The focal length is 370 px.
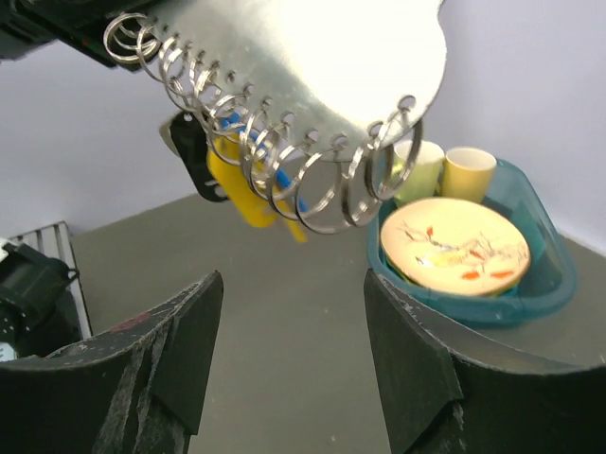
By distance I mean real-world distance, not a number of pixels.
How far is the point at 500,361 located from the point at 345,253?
0.542 m

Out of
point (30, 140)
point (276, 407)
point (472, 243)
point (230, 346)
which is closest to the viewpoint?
point (276, 407)

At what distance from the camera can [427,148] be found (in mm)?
634

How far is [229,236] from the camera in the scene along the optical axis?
0.653m

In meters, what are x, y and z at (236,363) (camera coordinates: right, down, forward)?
(-0.083, 0.166, 0.459)

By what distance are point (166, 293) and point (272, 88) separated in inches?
19.92

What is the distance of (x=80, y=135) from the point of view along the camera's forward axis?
0.648 m

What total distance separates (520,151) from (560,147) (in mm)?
66

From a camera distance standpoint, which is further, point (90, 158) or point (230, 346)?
point (90, 158)

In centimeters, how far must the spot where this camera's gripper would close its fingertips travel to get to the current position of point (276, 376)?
33.4

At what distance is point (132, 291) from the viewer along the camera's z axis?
56.2cm

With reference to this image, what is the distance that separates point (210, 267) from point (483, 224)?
431mm

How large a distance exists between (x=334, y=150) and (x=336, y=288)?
468mm

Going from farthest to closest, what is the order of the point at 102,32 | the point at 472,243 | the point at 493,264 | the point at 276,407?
the point at 472,243, the point at 493,264, the point at 276,407, the point at 102,32

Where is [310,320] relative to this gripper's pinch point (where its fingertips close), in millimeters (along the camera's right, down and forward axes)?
(13, 103, 357)

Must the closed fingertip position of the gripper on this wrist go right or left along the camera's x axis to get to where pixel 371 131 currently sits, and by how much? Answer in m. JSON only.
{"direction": "right", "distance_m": 0.020}

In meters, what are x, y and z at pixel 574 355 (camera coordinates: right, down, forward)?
(0.331, 0.153, 0.447)

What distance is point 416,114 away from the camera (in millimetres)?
84

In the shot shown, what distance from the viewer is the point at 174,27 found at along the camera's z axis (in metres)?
0.143

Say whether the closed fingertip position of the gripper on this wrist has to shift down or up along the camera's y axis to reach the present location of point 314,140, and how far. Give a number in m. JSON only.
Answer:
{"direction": "up", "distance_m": 0.044}

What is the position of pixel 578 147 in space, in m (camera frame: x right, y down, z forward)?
(0.435, -0.131, 0.580)

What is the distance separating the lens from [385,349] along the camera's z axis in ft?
0.378

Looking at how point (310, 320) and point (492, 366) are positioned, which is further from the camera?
point (310, 320)

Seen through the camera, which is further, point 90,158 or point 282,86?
point 90,158

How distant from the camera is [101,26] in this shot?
167mm

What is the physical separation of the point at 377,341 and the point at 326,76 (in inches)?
3.37

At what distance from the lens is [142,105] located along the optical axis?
0.676m
